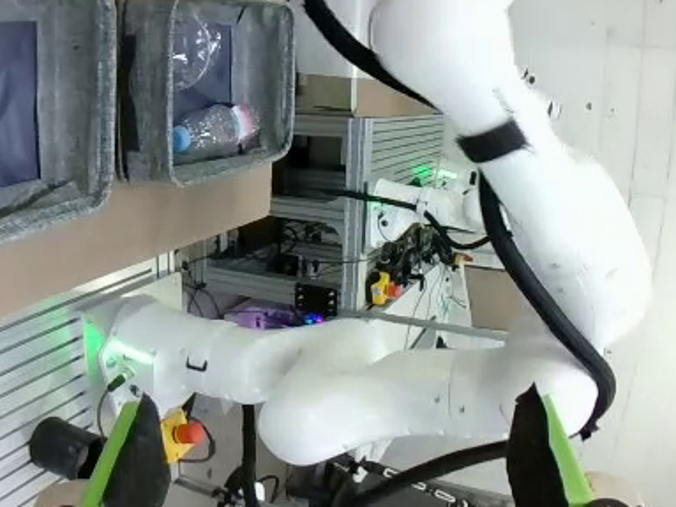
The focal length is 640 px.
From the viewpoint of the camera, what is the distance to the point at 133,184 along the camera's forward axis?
29.11 inches

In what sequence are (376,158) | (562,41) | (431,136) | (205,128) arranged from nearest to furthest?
(205,128) → (376,158) → (431,136) → (562,41)

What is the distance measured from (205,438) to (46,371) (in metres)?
0.317

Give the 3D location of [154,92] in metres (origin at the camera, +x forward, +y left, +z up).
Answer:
(0.652, 0.195, 0.172)

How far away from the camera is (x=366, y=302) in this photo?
6.734 feet

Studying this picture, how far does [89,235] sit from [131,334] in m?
0.276

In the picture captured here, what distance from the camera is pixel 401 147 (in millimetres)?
2188

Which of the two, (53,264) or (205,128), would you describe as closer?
(53,264)

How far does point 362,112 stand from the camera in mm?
1838

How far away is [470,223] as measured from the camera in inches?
75.75

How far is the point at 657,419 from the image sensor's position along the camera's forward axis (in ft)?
10.883

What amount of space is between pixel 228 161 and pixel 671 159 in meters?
2.895

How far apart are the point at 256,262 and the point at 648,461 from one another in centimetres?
267.9

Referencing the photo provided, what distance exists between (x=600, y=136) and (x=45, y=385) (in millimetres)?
3034

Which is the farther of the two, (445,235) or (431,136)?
(431,136)

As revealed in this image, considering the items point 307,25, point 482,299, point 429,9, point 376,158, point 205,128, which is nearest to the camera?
point 429,9

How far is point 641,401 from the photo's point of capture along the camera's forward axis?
3.343 metres

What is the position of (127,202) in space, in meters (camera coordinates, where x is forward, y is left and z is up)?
(0.735, 0.250, 0.061)

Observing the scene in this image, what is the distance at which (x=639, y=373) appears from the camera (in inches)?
130.51

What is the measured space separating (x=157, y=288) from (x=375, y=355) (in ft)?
1.320

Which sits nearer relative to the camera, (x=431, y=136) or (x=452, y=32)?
(x=452, y=32)

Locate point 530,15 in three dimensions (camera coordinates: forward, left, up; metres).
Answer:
(3.145, -1.032, 1.255)

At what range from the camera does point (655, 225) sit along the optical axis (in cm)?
311.3
